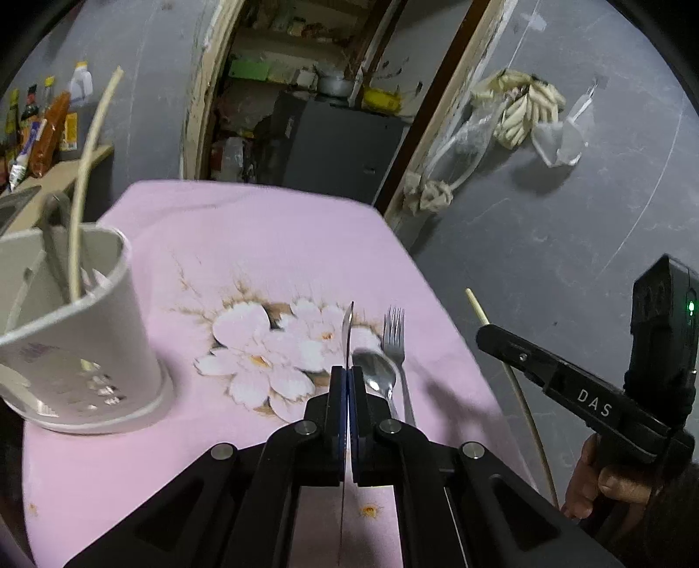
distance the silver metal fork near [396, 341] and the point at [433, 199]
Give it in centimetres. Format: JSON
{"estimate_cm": 61.9}
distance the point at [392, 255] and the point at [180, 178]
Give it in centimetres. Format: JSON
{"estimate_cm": 59.6}
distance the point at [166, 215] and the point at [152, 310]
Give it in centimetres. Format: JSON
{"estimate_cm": 14.7}
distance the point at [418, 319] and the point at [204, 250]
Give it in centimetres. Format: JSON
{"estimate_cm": 26.3}
